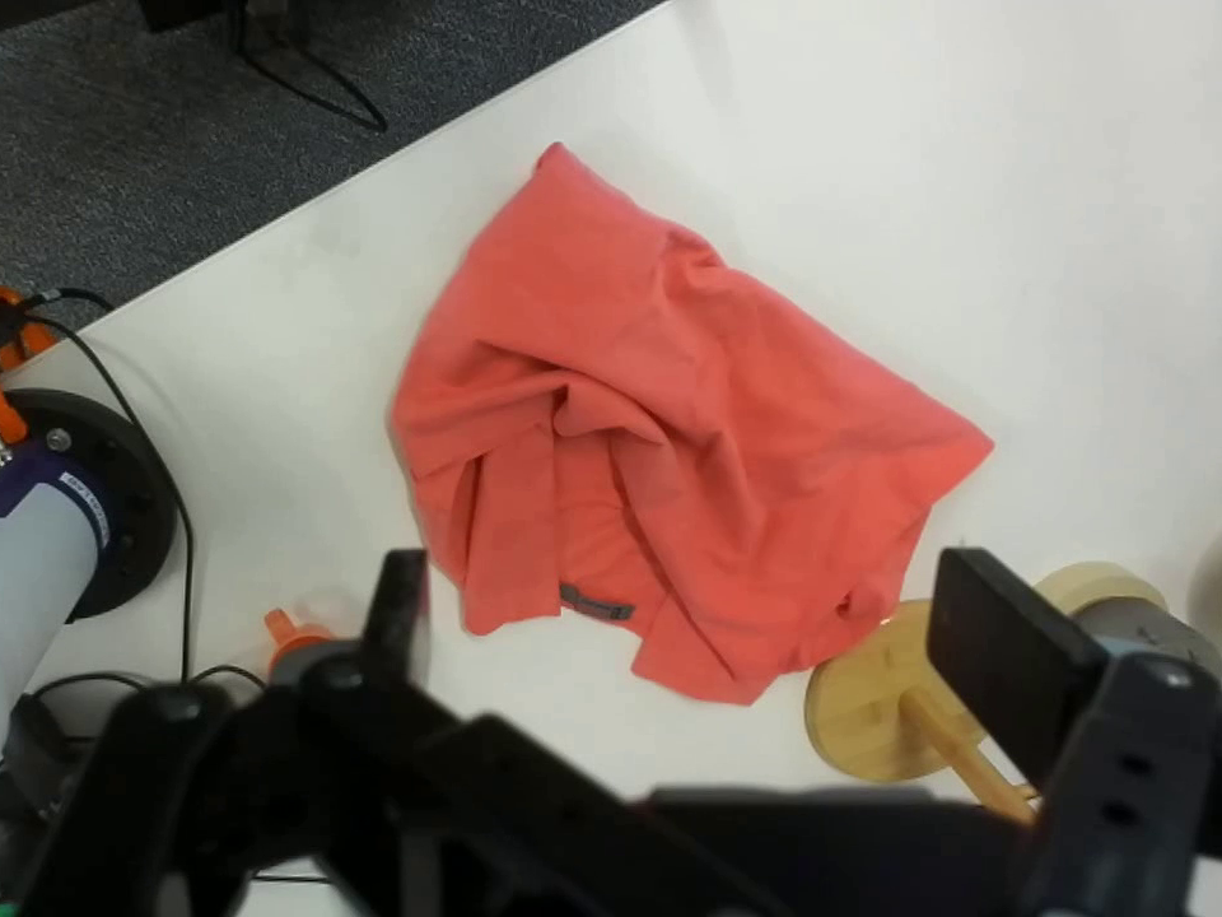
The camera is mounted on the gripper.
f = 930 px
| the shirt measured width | 269 millimetres |
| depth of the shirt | 613 millimetres |
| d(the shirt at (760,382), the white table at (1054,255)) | 219 millimetres |
